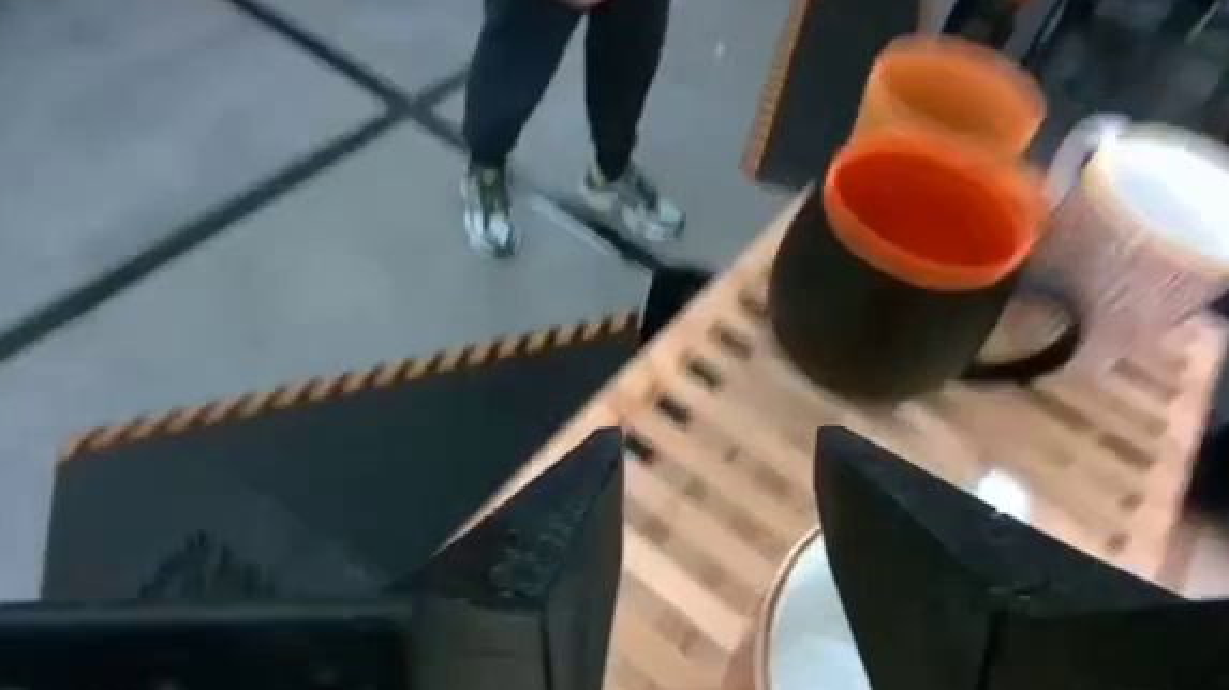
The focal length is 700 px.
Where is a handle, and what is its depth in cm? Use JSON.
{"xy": [1026, 367], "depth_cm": 33.6}
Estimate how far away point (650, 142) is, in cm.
204.4
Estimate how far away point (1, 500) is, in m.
1.23
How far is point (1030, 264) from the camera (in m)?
0.35
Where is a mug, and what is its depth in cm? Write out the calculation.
Location: (874, 322)
Opposite edges: (768, 284), (1031, 244)
Apparent size = sqrt((1031 - 768)**2 + (284 - 244)**2) = 266 px
Real size ~ 11.1 cm
Depth = focal length * real size / apparent size = 700 * 11.1 / 266 = 29.2 cm
